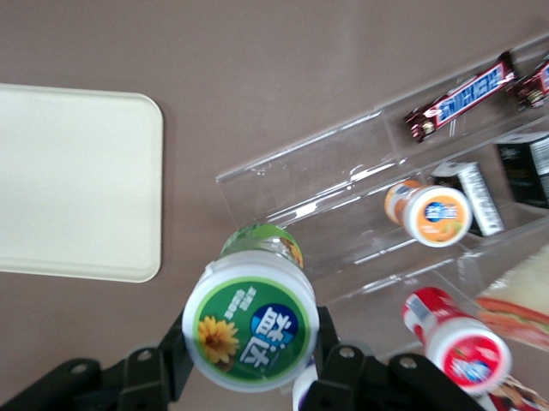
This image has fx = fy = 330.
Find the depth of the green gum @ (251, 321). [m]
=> roughly 0.125 metres
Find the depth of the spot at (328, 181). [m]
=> roughly 0.456 metres
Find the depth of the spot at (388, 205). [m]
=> roughly 0.366 metres
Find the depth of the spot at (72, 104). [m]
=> roughly 0.450 metres
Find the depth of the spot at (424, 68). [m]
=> roughly 0.429 metres
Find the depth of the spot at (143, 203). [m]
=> roughly 0.468 metres
